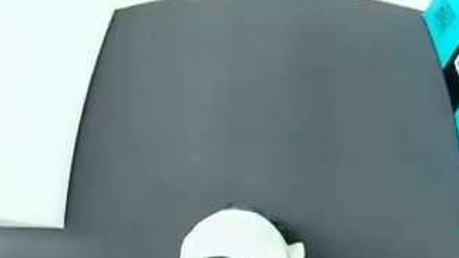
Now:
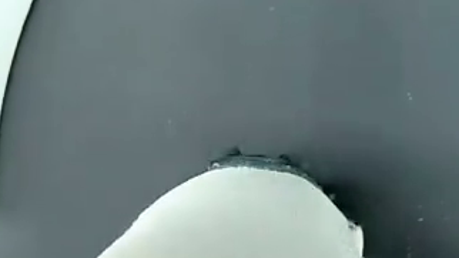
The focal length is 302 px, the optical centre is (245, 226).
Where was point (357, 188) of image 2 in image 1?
[304, 219]
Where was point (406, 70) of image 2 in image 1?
[339, 145]
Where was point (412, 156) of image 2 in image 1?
[339, 198]
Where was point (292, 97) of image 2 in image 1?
[267, 167]
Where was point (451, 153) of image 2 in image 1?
[366, 195]
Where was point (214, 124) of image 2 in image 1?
[223, 183]
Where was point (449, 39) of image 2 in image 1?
[373, 118]
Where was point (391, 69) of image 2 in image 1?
[328, 146]
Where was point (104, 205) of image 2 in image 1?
[154, 228]
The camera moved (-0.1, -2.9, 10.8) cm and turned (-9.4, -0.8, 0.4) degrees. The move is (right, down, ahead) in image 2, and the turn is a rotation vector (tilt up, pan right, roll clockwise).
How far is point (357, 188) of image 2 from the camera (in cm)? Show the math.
Match in image 1: (304, 219)
Lens distortion: too large to triangulate
Estimated depth ≈ 13.8 cm
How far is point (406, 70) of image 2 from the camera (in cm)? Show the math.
Match in image 1: (339, 145)
Lens distortion: too large to triangulate
Estimated depth ≈ 13.2 cm
